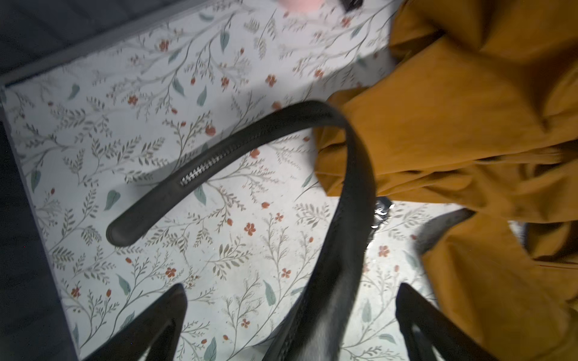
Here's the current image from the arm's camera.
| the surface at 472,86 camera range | 0.255 m |
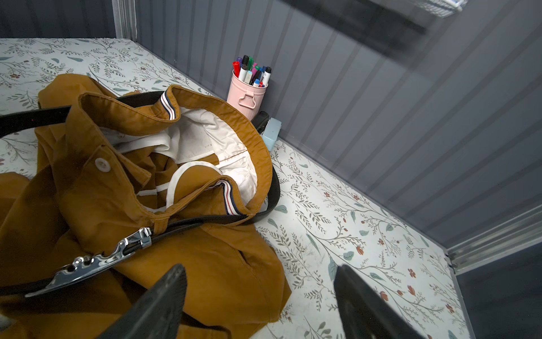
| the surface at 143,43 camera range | 0.689 m |
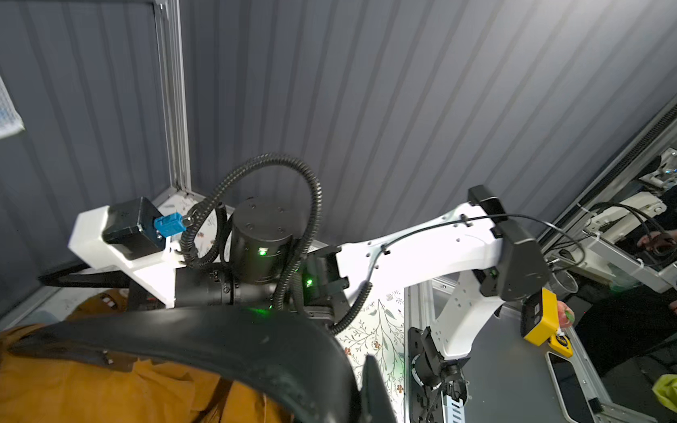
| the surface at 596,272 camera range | 1.099 m |
